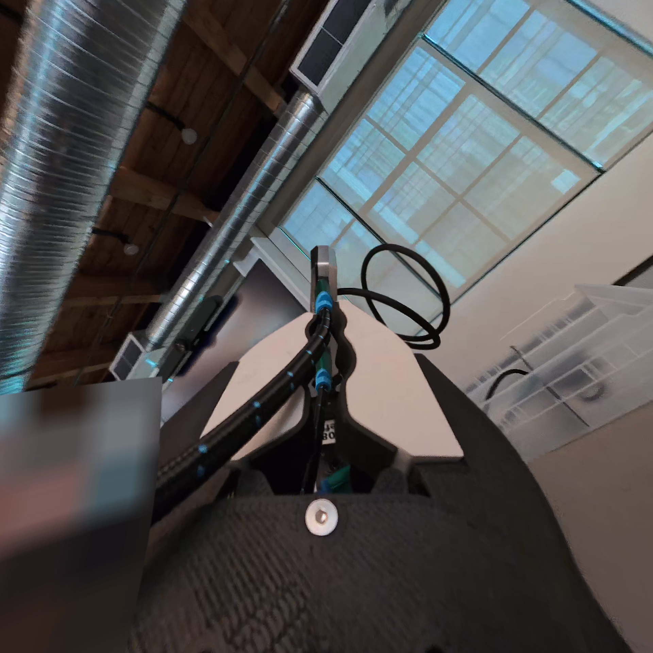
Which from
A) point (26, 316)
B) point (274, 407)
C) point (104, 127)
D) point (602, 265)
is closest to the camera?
point (274, 407)

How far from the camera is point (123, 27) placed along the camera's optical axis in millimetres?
1209

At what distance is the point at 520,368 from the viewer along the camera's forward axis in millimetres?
515

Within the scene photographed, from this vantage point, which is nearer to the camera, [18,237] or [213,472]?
[213,472]

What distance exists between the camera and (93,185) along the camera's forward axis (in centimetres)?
158.4

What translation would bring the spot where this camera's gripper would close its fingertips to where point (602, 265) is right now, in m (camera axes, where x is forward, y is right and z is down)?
(2.110, 2.276, -0.498)

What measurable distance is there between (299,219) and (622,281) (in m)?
3.05

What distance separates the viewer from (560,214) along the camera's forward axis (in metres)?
2.33

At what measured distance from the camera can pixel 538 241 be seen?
2403mm

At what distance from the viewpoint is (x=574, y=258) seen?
91.39 inches

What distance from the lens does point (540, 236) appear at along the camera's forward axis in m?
2.39

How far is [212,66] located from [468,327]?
315.4 cm

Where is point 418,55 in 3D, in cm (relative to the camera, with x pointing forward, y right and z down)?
(261.2, 87.7, -258.2)

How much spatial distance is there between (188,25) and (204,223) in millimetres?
1642

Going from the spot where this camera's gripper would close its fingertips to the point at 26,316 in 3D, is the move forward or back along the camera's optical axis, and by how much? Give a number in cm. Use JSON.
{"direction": "forward", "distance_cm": 176.1}

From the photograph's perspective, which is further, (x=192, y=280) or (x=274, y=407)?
(x=192, y=280)

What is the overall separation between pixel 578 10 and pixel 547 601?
385.9cm

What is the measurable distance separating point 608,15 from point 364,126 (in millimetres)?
1922

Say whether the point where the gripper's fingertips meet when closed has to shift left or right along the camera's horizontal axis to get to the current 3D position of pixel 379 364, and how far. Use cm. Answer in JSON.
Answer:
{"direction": "right", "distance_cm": 1.9}

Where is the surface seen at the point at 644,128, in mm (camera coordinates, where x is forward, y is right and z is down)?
(2115, 2454, -1532)

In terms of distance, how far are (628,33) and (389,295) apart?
8.537 ft

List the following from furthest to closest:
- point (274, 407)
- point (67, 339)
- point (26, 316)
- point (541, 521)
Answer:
point (67, 339), point (26, 316), point (274, 407), point (541, 521)

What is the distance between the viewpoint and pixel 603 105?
2.19 metres

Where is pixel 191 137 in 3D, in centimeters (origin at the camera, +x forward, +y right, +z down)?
(228.6, -112.5, -157.4)

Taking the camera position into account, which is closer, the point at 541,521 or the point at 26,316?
the point at 541,521

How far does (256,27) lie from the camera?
2190mm

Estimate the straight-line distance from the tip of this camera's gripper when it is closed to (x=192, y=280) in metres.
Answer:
3.20
